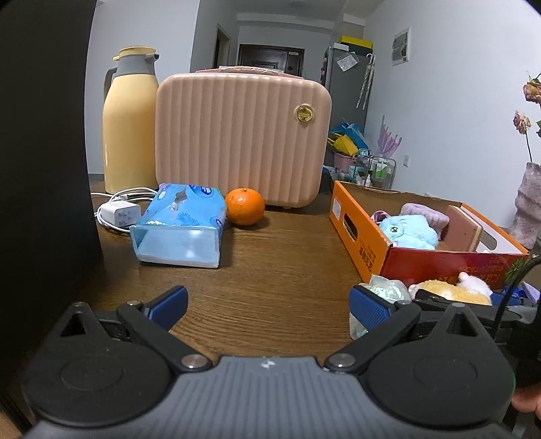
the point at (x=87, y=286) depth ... 8.8 in
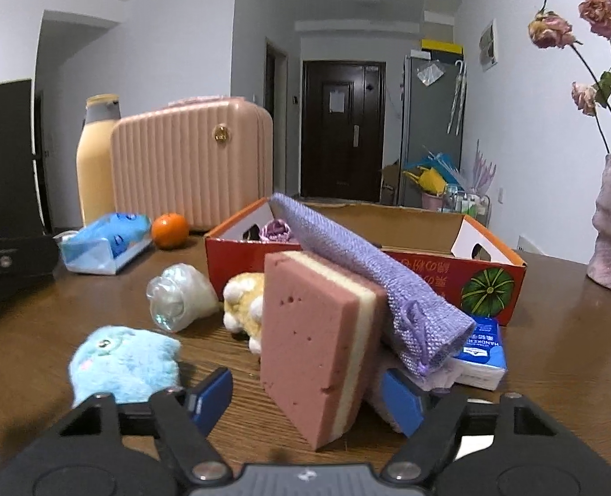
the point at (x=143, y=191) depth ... 22.3 in
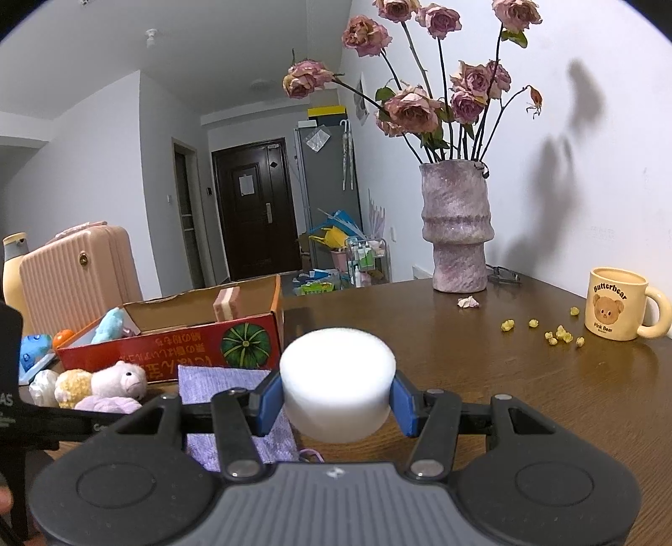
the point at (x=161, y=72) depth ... 84.7 in
